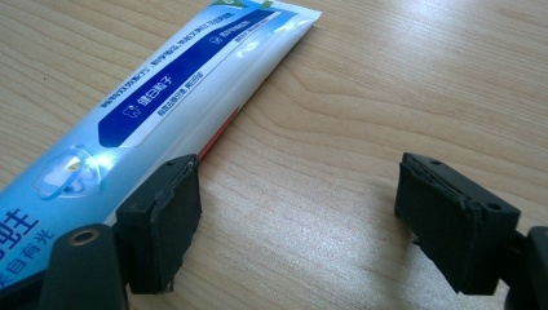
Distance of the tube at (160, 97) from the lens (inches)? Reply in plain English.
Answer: The depth of the tube at (160, 97) is 3.7 in.
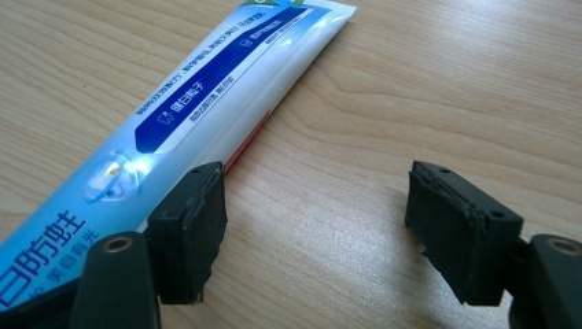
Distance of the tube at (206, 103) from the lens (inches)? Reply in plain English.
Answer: The depth of the tube at (206, 103) is 4.1 in.
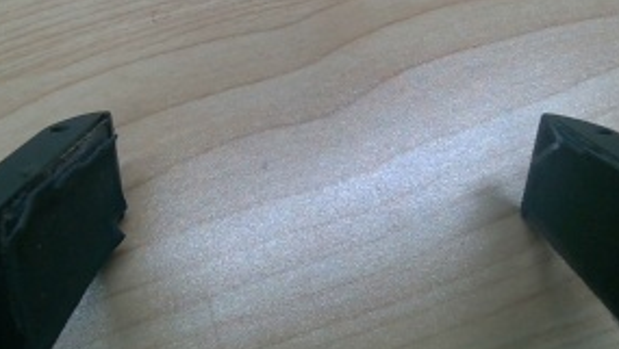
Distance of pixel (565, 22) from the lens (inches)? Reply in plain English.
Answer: The depth of pixel (565, 22) is 4.9 in.
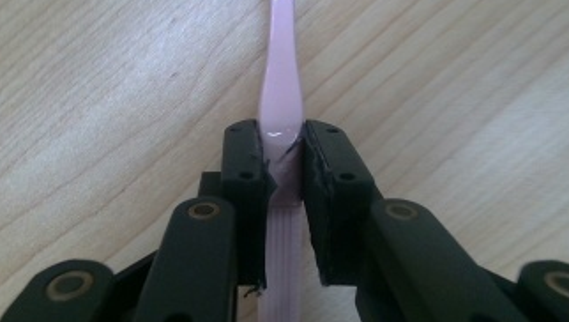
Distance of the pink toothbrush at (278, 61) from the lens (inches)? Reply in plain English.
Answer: The depth of the pink toothbrush at (278, 61) is 4.0 in.
